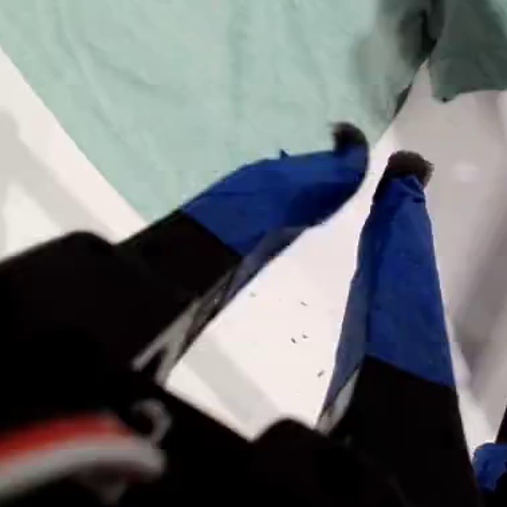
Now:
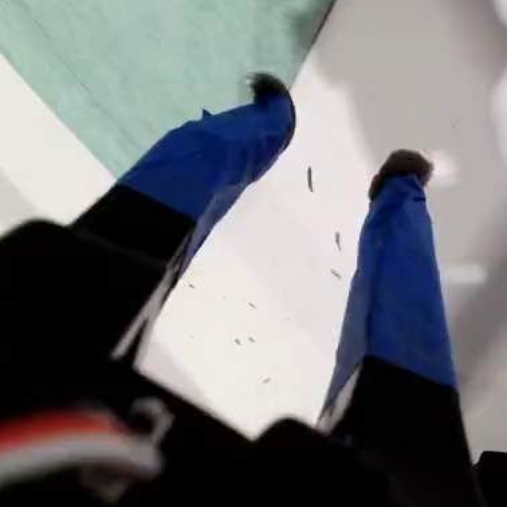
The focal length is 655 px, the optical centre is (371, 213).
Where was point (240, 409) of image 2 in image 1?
[294, 404]
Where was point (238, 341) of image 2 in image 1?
[293, 339]
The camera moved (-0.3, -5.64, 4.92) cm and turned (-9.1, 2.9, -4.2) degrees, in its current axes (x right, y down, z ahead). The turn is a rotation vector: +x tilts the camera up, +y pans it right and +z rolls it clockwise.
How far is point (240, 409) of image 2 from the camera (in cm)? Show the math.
Match in image 1: (294, 404)
Lens distortion: small
With the camera's turn undone = (294, 404) rotated by (9.1, -2.9, 4.2) degrees = (253, 289)
Parallax in y = 289 - 409 = -120 px
Pixels from centre = 289 - 213 = 76 px
Depth = (focal length · move down - pixels from centre · move ahead) / parallax = (655 · (-5.64) - 76 · 4.92) / (-120) = (-3694.2 - 373.92) / (-120) = -4068.12 / (-120) = 33.9 cm
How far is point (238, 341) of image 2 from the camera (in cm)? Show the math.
Match in image 1: (293, 339)
Lens distortion: small
With the camera's turn undone = (293, 339) rotated by (9.1, -2.9, 4.2) degrees = (256, 227)
Parallax in y = 227 - 341 = -114 px
Pixels from centre = 227 - 213 = 14 px
Depth = (focal length · move down - pixels from centre · move ahead) / parallax = (655 · (-5.64) - 14 · 4.92) / (-114) = (-3694.2 - 68.88) / (-114) = -3763.08 / (-114) = 33.0 cm
